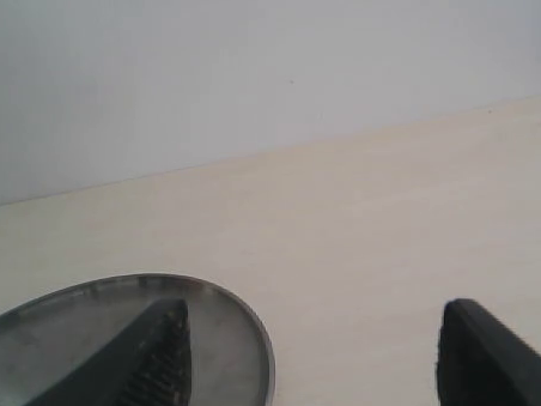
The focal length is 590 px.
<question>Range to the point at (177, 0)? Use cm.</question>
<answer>61.9cm or so.</answer>
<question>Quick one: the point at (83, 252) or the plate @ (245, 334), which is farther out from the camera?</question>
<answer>The point at (83, 252).</answer>
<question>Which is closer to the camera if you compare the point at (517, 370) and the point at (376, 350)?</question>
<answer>The point at (517, 370) is closer.</answer>
